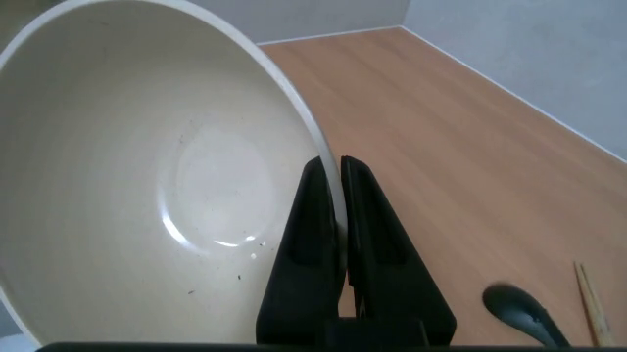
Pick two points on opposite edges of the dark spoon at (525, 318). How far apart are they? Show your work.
Actual span: about 3.1 cm
Endpoints: (518, 330), (537, 302)
Span in pixels = sqrt((537 - 518)^2 + (330 - 302)^2) = 34 px
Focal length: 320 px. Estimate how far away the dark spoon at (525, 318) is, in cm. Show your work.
Distance = focal length * actual span / span in pixels = 320 * 3.1 / 34 = 29.2 cm
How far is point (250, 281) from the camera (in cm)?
16.3
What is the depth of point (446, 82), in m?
0.60
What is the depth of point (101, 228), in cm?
15.8
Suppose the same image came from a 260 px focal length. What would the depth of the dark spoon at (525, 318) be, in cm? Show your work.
Distance = focal length * actual span / span in pixels = 260 * 3.1 / 34 = 23.7 cm
